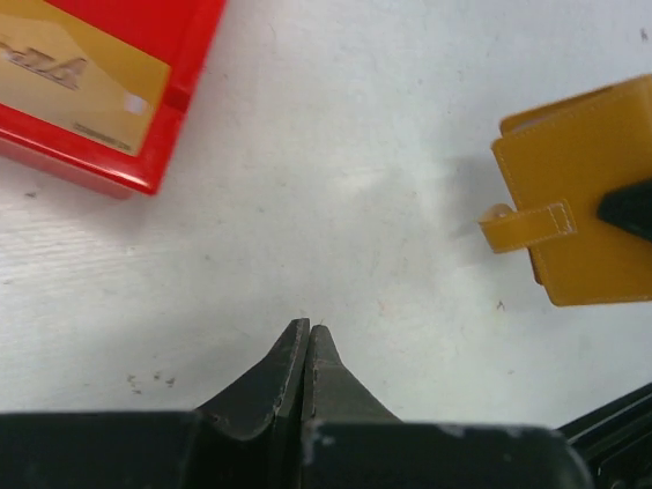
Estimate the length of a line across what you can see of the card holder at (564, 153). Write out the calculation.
True span ≈ 10.7 cm
Edges: (561, 101), (597, 302)
Span in pixels = sqrt((597 - 561)^2 + (302 - 101)^2) = 204 px
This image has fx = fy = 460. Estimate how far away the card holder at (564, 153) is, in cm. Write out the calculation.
Distance from the camera = focal length * true span / span in pixels = 460 * 10.7 / 204 = 24.1 cm
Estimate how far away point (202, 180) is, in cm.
23.8
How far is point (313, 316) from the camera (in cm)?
26.4
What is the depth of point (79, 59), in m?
0.21
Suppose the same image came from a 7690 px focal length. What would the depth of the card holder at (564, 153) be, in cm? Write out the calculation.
Distance from the camera = focal length * true span / span in pixels = 7690 * 10.7 / 204 = 403.3 cm
